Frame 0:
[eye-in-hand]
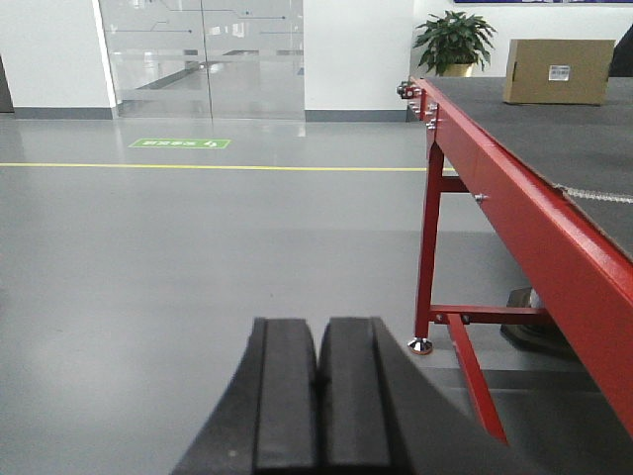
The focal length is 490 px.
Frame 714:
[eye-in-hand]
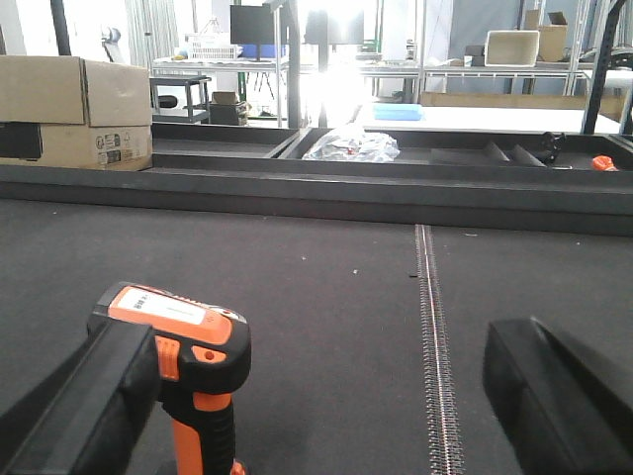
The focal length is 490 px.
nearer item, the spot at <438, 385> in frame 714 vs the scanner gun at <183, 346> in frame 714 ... the scanner gun at <183, 346> in frame 714
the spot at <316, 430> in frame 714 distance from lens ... 0.46 metres
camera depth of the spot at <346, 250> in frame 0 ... 2.10 metres
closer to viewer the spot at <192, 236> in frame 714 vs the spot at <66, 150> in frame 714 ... the spot at <192, 236> in frame 714
